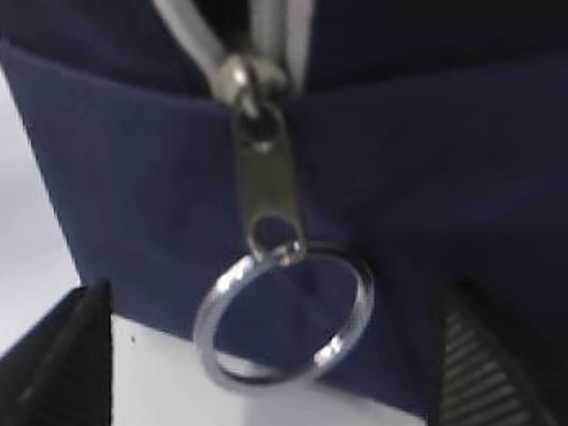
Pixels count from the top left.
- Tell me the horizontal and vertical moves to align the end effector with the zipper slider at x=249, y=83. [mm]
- left 2 millimeters / up 42 millimeters
